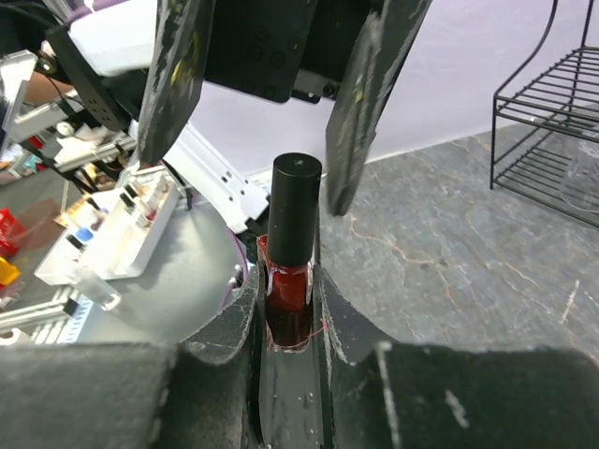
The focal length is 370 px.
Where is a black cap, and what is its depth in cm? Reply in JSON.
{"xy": [296, 170], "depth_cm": 10.7}
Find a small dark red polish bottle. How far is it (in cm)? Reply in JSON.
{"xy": [285, 248], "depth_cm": 11.7}
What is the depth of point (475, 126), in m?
0.721
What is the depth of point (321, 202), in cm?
71.4
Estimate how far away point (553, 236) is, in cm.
50.1
